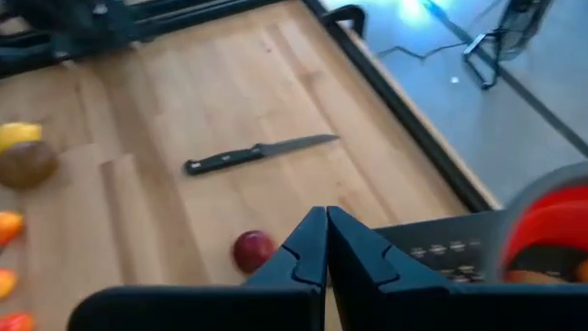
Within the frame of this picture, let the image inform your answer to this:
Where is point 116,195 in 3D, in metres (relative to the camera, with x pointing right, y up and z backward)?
(-0.224, -0.038, -0.400)

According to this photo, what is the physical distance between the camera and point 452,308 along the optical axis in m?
0.035

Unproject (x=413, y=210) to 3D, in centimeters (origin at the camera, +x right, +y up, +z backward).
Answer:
(15.3, -5.7, -39.7)

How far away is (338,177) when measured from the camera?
41.8cm

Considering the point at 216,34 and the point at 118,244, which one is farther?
the point at 216,34

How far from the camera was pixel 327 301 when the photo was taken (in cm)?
34.4

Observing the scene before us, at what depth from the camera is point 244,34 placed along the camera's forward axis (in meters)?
0.550

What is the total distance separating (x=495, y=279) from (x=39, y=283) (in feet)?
1.421

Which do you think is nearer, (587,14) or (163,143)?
(163,143)

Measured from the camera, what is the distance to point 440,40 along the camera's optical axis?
1.840 m

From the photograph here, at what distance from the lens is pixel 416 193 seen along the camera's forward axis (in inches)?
16.04

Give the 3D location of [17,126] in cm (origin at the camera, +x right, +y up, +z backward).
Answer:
(-35.3, 5.0, -40.3)

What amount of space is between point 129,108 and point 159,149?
9.3cm

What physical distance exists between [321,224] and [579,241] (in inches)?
9.00

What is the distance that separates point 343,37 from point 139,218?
0.424 metres

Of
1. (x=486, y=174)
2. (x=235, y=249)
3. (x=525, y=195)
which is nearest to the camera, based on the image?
(x=525, y=195)

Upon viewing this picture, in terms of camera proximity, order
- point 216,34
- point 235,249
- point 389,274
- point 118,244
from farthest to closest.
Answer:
point 216,34
point 118,244
point 235,249
point 389,274

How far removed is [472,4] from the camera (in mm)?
2024

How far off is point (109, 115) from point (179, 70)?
0.413 feet

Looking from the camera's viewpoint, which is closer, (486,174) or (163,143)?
(163,143)

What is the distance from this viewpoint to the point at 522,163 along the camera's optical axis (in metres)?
1.426

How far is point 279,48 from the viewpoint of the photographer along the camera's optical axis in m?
0.534

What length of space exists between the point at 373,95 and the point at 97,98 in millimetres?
420
